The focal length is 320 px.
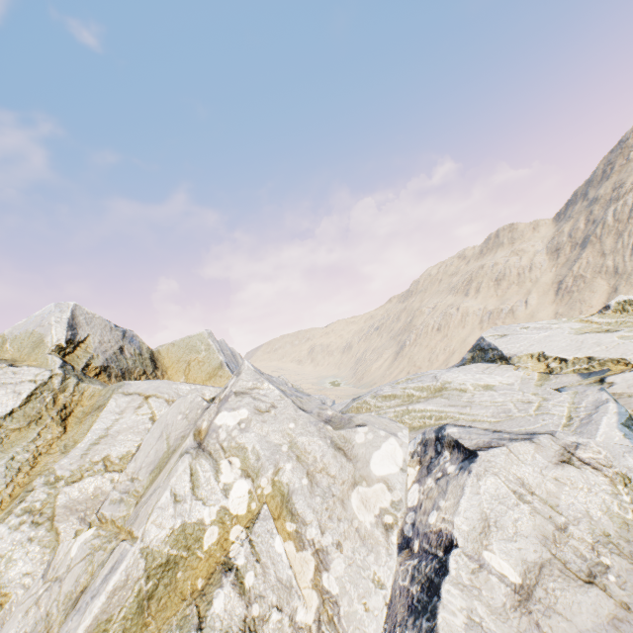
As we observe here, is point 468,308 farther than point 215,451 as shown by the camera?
Yes

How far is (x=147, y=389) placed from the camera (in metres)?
11.0

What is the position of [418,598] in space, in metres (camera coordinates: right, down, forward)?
(1.44, 3.96, 4.44)

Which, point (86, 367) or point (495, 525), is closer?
point (495, 525)

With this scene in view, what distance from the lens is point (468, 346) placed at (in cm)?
6062

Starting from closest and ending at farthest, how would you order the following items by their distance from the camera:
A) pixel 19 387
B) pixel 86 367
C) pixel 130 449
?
pixel 130 449 < pixel 19 387 < pixel 86 367

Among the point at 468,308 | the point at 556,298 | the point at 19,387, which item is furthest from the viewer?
the point at 468,308

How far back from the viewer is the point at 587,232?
60.4 meters

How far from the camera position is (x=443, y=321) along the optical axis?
76.1 metres

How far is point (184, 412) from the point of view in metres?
7.93

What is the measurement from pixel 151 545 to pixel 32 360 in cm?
1080

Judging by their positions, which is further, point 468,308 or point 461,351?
point 468,308

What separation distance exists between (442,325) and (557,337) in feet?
212

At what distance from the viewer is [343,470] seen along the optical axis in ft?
18.2

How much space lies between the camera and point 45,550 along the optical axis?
7.59m

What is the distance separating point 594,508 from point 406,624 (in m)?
3.19

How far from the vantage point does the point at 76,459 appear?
29.8 feet

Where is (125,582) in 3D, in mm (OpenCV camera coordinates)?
(-2705, 3753, 4473)

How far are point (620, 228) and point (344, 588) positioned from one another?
71075 millimetres

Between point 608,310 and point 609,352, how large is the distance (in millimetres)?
4180

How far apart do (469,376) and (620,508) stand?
913cm

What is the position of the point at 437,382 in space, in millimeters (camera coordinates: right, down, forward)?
(5350, 2905, 13977)

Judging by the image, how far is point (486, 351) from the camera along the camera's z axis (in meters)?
15.9
